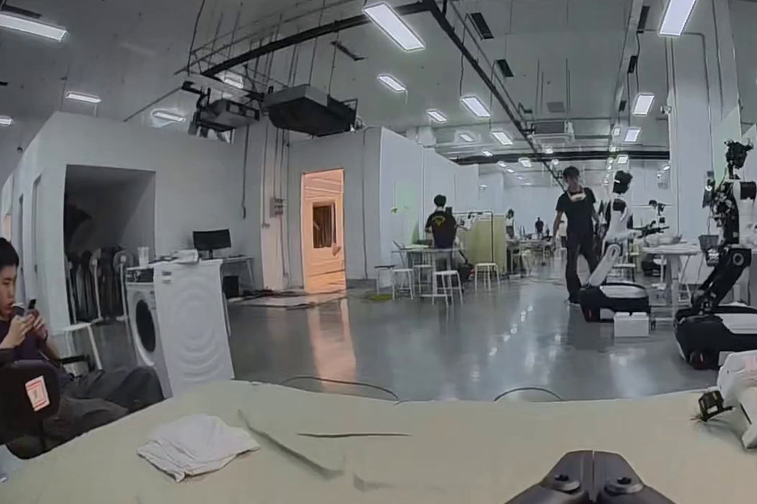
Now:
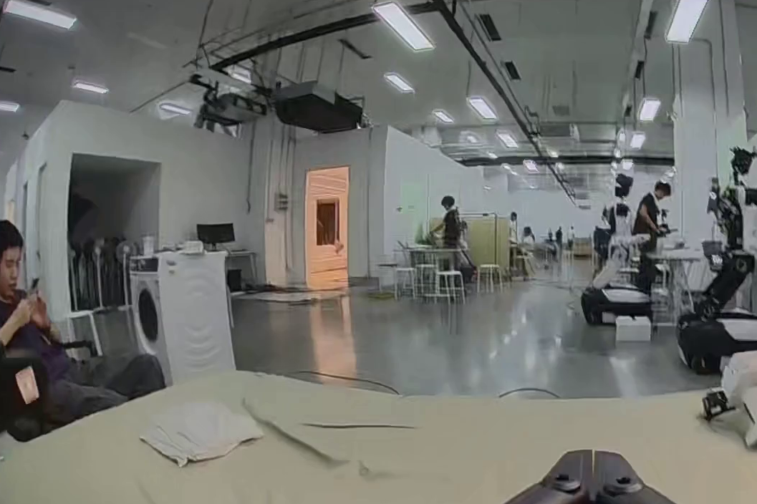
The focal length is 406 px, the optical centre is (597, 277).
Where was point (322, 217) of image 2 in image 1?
[318, 220]
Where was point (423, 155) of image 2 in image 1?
[418, 155]
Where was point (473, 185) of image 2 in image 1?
[469, 184]
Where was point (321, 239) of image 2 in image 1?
[317, 242]
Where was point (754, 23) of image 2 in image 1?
[747, 16]
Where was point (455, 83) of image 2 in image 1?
[448, 82]
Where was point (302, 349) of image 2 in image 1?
[301, 354]
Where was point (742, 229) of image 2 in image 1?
[738, 222]
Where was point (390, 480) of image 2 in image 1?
[386, 489]
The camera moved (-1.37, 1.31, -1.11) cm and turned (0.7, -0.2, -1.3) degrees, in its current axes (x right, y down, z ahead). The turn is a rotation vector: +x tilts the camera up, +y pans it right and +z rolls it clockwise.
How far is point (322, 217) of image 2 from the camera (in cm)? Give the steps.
Same point in image 1: (318, 220)
Lens distortion: too large to triangulate
Depth: about 635.8 cm
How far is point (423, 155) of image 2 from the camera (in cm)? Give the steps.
Same point in image 1: (418, 155)
Lens distortion: too large to triangulate
Depth: about 689.5 cm
